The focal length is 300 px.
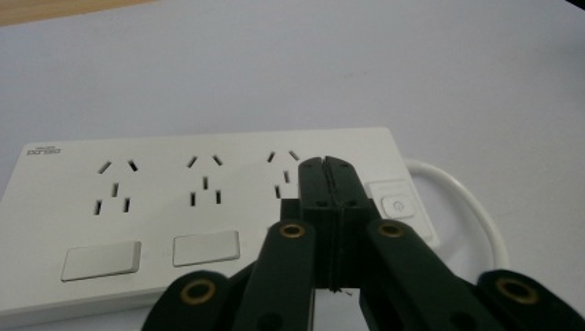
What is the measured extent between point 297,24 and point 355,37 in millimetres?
61

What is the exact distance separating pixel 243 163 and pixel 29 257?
0.338 ft

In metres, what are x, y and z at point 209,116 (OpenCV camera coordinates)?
(-0.061, -0.036, 0.218)

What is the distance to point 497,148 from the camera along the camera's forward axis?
242mm

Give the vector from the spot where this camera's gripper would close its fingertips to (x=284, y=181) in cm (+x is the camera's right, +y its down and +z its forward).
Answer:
(-1.4, 0.1, 5.4)

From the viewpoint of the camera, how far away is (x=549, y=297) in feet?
0.185

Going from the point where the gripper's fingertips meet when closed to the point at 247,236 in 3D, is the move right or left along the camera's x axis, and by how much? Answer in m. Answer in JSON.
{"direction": "left", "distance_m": 0.032}

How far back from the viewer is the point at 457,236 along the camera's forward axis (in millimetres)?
190

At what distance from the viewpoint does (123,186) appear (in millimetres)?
151

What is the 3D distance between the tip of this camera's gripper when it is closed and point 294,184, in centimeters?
5.4

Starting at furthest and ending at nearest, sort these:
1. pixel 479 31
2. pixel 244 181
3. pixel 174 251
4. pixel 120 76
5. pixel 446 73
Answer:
pixel 479 31 → pixel 446 73 → pixel 120 76 → pixel 244 181 → pixel 174 251

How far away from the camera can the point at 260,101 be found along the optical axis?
23.4 cm

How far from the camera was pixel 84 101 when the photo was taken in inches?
8.26

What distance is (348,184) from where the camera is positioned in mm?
92

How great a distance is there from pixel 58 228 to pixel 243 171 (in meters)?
0.089

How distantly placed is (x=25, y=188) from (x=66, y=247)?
0.133ft

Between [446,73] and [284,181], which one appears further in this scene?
[446,73]

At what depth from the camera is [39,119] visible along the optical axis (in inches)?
7.72

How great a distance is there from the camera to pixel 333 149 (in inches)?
7.30

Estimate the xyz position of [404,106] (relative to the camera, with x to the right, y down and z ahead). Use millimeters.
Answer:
(95, -50, 255)

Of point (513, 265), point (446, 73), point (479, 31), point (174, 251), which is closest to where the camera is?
point (174, 251)

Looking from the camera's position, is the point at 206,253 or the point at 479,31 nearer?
the point at 206,253

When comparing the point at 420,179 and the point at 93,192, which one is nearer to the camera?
the point at 93,192

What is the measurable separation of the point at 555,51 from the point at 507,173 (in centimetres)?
23.2

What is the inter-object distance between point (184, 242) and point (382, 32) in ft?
0.955

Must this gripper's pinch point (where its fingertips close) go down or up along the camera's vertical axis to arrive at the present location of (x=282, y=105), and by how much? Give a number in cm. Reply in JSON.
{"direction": "up", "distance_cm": 5.5}

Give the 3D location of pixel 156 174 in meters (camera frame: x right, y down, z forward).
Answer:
(-0.072, 0.005, 0.158)
